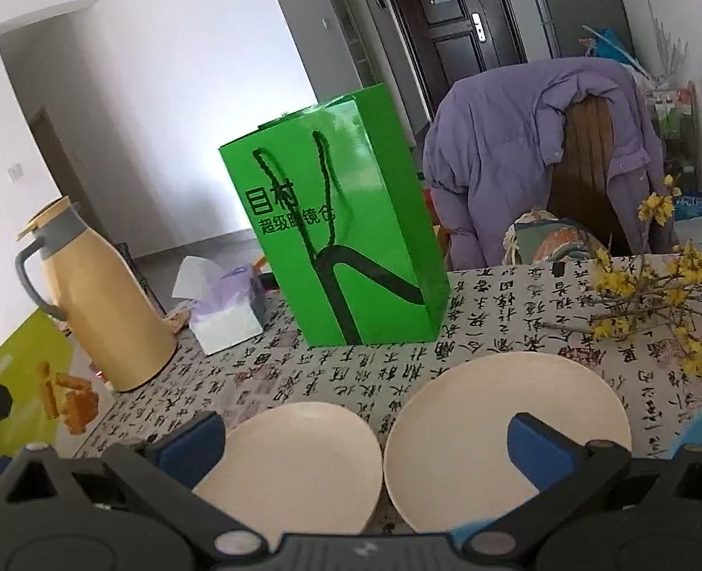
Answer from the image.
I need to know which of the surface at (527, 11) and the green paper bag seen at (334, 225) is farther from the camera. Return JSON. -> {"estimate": "surface at (527, 11)"}
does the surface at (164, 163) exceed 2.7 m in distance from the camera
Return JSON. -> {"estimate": true}
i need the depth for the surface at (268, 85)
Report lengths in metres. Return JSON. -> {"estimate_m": 2.727}
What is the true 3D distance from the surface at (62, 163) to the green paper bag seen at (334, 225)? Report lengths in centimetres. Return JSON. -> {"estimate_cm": 479.5}
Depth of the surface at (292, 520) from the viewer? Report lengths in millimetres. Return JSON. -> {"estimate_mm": 354}
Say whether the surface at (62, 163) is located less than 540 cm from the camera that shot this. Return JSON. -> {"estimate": true}
